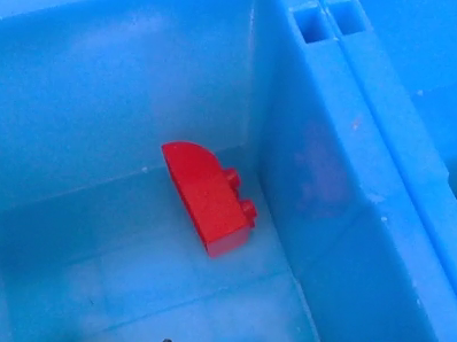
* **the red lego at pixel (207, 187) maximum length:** 5.1cm
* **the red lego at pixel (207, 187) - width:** 2.5cm
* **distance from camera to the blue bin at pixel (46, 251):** 20.4cm
